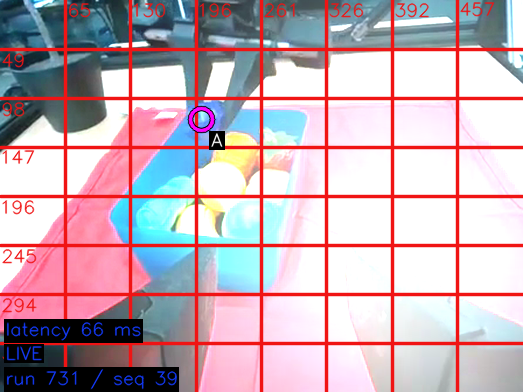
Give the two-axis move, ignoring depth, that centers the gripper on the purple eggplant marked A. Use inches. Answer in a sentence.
Before approaching the purple eggplant marked A, the arm must first move 1.7 inches to the left and 0.3 inches up.
